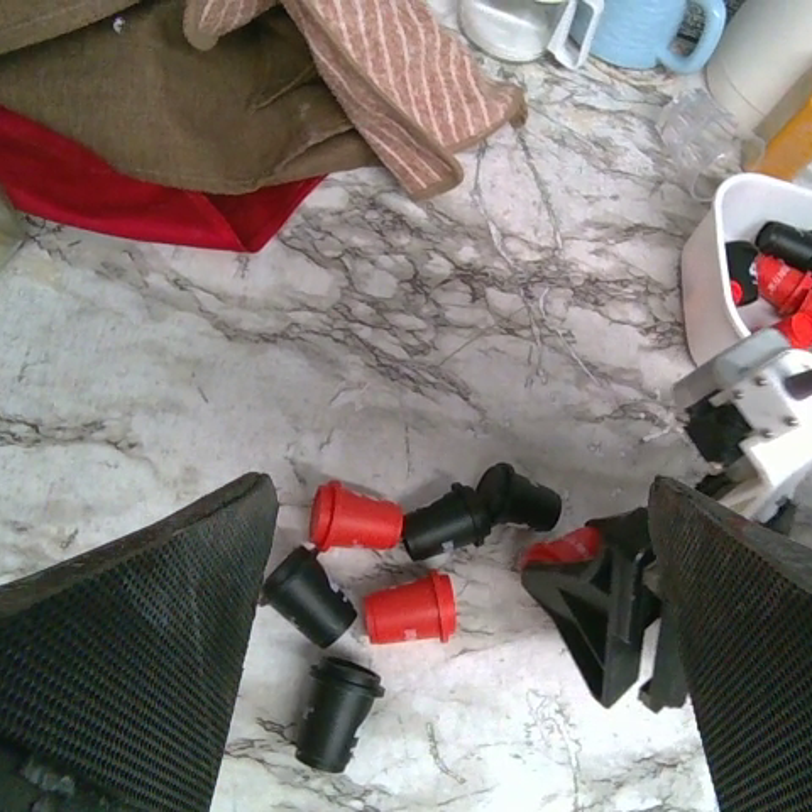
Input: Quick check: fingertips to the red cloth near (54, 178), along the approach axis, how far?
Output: Estimated 24 centimeters.
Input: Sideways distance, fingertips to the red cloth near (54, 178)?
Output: 22 centimeters left.
